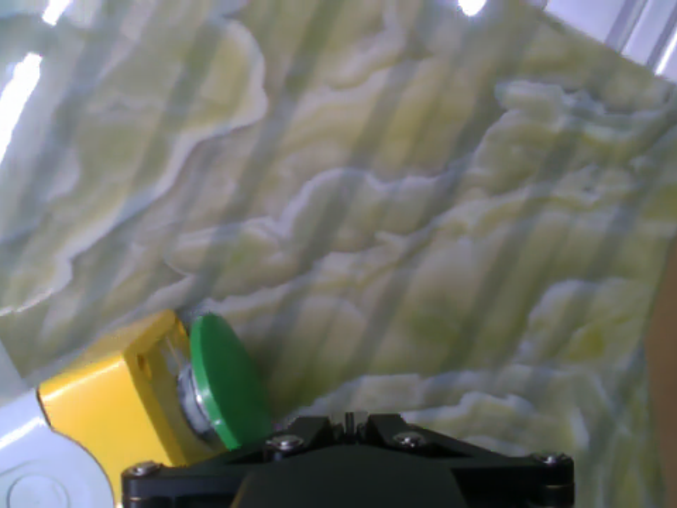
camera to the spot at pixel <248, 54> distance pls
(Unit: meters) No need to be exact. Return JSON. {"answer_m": 0.27}
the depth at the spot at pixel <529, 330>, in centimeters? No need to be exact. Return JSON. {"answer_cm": 29}
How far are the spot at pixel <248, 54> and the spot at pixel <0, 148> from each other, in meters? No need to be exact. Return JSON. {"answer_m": 0.11}
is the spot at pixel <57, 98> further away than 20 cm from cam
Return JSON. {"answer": true}
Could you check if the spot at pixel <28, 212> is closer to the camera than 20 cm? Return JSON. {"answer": false}
